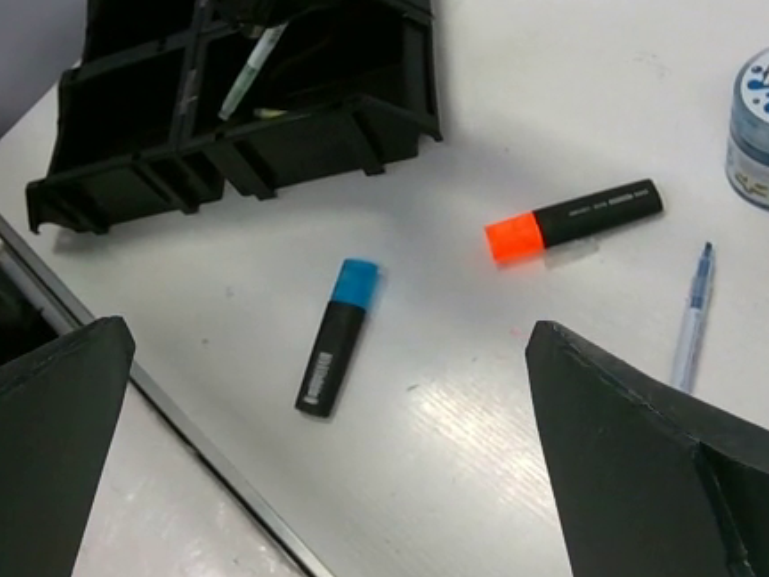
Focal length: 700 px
How far in front of the end effector tip, along its axis, is the blue pen at column 702, row 284? (in inches) 6.0 inches
Left or right of the gripper: the blue pen at column 702, row 284? Right
distance gripper fingertips→the blue-capped highlighter at column 349, row 301? (in inches) 11.9 inches
Could you work out how far sideways the hand must move to line up with the orange-capped highlighter at column 547, row 227? (in inches) Right 4.8 inches
